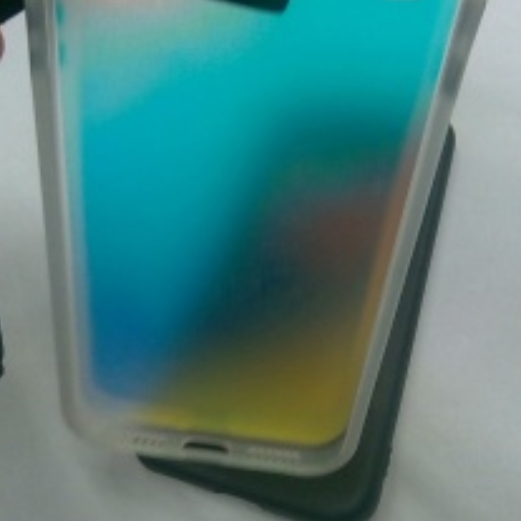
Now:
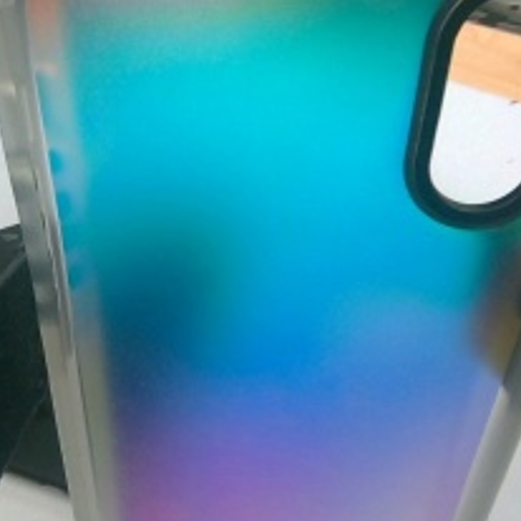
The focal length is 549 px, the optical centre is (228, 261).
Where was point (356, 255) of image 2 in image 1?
out of view
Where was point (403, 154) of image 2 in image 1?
moved
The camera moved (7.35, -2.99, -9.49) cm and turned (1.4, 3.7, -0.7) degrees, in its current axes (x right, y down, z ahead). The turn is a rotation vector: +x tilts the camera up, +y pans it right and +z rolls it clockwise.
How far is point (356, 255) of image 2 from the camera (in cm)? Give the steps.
Match in image 1: out of view, so can't triangulate
Depth by eye ≈ 7.9 cm
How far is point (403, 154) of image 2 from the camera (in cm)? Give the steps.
Match in image 1: it moved, so can't triangulate
Depth by eye ≈ 7.1 cm
